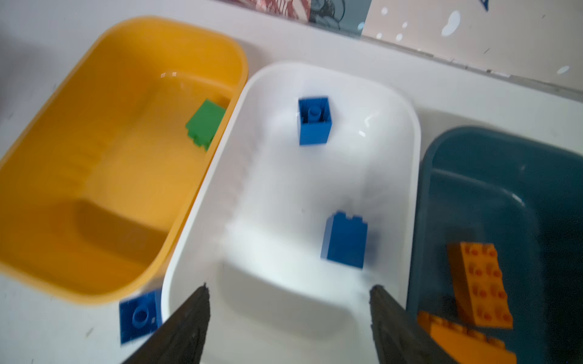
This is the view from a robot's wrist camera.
> If something were placed exactly halfway between the orange lego at (x=476, y=273) and the blue brick at (x=345, y=234), would it appear to the left of the orange lego at (x=476, y=273)?
Yes
> Counting sideways only, which of the blue brick at (x=345, y=234) or the orange lego at (x=476, y=273) sits farther from the left side of the frame?
The orange lego
